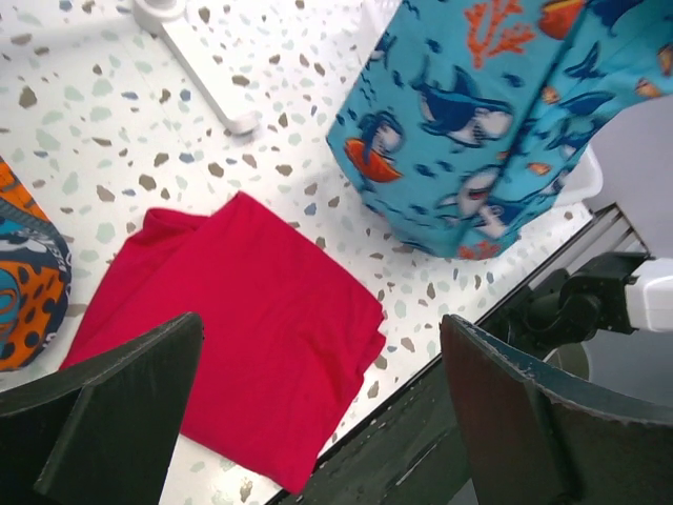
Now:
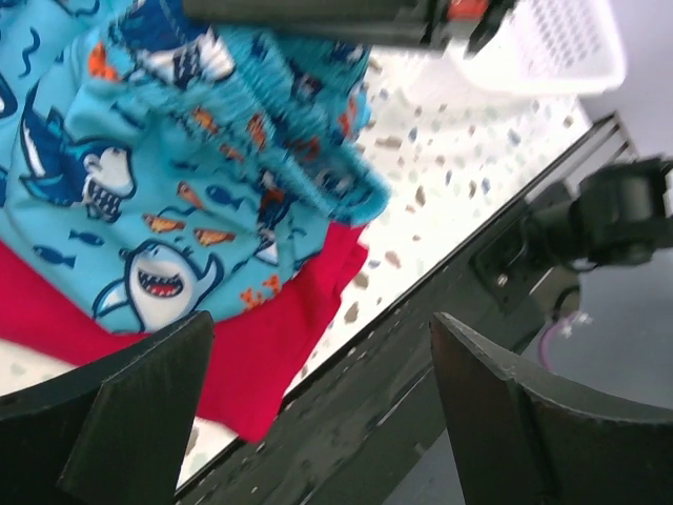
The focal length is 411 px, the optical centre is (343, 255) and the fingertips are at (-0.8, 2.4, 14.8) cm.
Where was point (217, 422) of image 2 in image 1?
[265, 476]
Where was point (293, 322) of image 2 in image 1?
[325, 396]
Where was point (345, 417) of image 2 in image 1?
[368, 477]
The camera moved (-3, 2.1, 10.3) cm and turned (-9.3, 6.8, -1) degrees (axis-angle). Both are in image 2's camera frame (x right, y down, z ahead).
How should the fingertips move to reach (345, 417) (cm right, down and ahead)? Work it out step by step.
In image 1: (368, 477)
Lens distortion: small
Without the rotation = (368, 477) rotated by (9.3, -6.8, 1) degrees = (316, 397)
Disparity in x = 316 - 345 = -29 px
Pixels from centre = 316 - 343 = -27 px
Depth = (focal length × move right - pixels from centre × move ahead) / disparity = (411 × (-3) - (-27) × 10.3) / (-29) = (-1233 - (-278.1)) / (-29) = -954.9 / (-29) = 32.9 cm
Right of the camera = (x - centre x) × depth / focal length = (345 - 343) × 32.9 / 411 = 0.2 cm
Down from the camera = (y - centre y) × depth / focal length = (417 - 255) × 32.9 / 411 = 13.0 cm
Offset = (right, down, depth) - fingertips = (0.2, 13.0, 32.9) - (-0.8, 2.4, 14.8) = (1.0, 10.6, 18.1) cm
Between the fingers? no
